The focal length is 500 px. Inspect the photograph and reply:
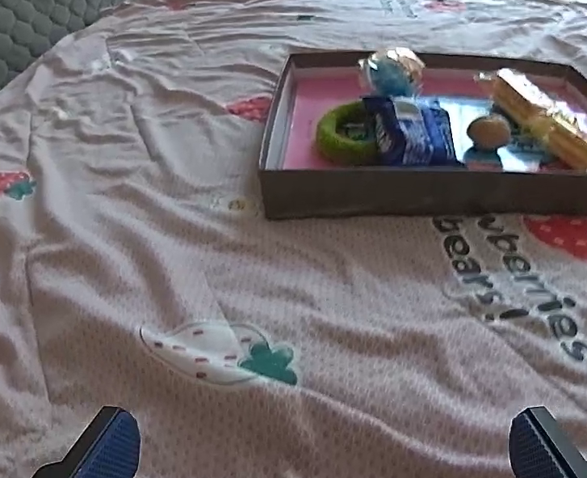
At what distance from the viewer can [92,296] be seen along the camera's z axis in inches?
10.53

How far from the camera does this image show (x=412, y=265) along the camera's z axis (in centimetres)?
28.8

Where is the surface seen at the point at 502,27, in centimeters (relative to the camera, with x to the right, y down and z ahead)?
(28.7, -30.2, 61.3)

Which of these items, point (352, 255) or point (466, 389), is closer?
point (466, 389)

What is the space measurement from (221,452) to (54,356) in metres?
0.110

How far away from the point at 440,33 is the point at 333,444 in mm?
562

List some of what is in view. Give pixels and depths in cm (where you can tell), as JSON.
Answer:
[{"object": "shallow dark box lid", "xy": [461, 197], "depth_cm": 31.6}, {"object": "small brown ball", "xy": [489, 132], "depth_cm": 35.7}, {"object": "pink strawberry-print bedspread", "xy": [337, 366], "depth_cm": 22.4}, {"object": "blue snack packet", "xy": [412, 132], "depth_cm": 33.6}, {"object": "green ring", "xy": [337, 132]}]

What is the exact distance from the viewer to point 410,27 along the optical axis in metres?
0.613

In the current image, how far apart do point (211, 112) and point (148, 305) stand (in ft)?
0.835

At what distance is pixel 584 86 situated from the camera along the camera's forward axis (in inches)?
16.99

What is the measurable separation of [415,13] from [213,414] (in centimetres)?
69.0

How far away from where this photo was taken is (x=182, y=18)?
0.735 m

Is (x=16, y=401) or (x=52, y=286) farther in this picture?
(x=52, y=286)

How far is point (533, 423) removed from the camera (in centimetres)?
9.8

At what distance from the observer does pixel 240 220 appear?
0.325m

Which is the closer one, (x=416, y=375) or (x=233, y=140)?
(x=416, y=375)

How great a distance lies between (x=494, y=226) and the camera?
310mm

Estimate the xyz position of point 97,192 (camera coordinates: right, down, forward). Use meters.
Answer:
(-0.151, -0.037, 0.364)
